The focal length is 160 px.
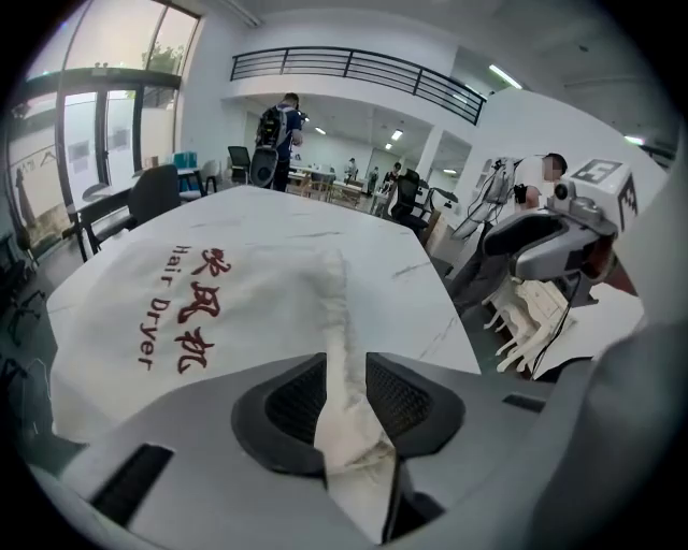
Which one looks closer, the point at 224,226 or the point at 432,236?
the point at 224,226

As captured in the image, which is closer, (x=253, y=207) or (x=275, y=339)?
(x=275, y=339)

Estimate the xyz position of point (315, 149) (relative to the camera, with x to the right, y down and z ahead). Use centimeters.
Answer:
(-106.9, -447.9, 495.3)

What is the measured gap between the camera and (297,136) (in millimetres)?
1450

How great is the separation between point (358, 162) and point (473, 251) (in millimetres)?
4870

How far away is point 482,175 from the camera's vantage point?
193.2cm

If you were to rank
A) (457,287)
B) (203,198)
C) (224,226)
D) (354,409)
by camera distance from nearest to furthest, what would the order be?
(354,409) < (224,226) < (203,198) < (457,287)

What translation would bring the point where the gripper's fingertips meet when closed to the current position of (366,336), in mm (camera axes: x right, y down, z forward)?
(16, 20, 72)

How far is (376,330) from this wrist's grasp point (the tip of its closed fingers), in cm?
9.0

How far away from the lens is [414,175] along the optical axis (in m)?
2.296

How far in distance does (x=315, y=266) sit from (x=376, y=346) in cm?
11.3

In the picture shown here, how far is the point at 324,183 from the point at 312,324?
7.789ft

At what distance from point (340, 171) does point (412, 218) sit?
399.7 cm

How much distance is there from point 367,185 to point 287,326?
5.964m

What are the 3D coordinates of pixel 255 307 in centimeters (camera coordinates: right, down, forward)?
(-7.8, 2.9, 12.9)

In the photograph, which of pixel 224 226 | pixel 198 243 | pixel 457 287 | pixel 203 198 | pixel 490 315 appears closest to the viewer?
pixel 198 243

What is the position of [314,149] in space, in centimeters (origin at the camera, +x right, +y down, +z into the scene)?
(-111.1, -449.0, 496.2)

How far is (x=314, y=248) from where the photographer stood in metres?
0.305

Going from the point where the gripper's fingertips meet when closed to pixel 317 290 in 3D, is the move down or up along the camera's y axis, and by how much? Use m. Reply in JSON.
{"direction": "up", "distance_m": 0.037}

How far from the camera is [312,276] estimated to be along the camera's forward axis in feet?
0.542

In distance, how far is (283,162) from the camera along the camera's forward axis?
159.6 centimetres

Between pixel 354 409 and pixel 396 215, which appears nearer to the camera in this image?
pixel 354 409

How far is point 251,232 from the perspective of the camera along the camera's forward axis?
295 millimetres

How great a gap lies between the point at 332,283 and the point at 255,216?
0.316 metres

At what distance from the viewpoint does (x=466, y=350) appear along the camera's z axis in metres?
0.194

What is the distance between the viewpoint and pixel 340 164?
16.532ft

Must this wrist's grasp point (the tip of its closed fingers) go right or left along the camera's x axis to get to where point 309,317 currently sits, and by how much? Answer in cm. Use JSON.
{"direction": "left", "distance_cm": 4.2}
